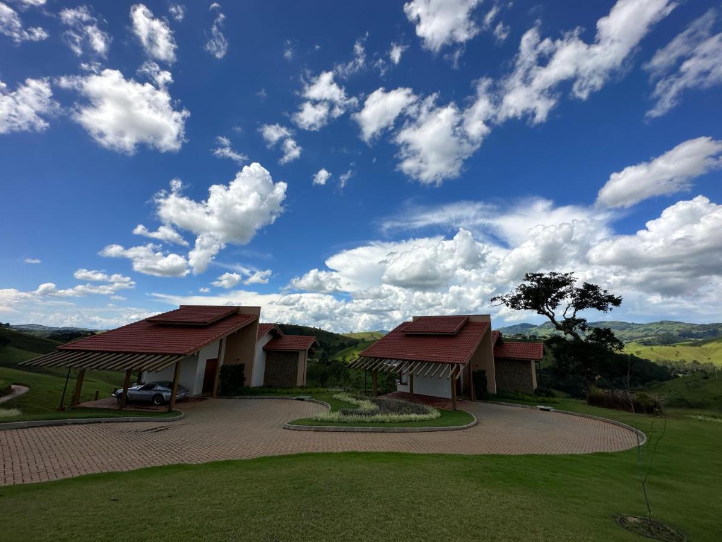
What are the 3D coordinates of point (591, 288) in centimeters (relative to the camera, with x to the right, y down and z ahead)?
(2469, 184, 3400)

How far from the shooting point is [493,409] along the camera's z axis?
20969mm

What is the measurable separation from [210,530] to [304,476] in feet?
9.32

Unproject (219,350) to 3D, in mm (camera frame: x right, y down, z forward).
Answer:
(-10639, 5940, 23797)

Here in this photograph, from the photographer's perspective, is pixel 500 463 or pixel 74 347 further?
pixel 74 347

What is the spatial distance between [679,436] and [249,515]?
2001 cm

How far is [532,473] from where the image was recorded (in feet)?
29.0

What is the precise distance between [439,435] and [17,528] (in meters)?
12.8

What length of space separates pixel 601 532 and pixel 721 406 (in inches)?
1481

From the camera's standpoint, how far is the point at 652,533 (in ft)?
18.9

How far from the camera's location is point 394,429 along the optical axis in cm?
1402

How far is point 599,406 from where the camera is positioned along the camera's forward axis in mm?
22828

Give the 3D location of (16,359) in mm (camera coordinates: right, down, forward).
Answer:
(-54238, 13879, 49906)

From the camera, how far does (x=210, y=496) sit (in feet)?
20.2

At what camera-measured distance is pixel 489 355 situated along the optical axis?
2584 cm

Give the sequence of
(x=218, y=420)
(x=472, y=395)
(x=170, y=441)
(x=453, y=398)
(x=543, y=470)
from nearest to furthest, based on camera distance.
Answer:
(x=543, y=470) < (x=170, y=441) < (x=218, y=420) < (x=453, y=398) < (x=472, y=395)

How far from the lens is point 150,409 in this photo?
16891 mm

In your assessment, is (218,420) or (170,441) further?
(218,420)

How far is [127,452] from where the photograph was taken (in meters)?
9.93

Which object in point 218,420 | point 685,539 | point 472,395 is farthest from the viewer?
point 472,395

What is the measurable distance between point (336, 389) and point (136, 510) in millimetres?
23035

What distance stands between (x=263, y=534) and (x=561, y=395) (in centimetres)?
3851

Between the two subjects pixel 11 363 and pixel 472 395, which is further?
pixel 11 363
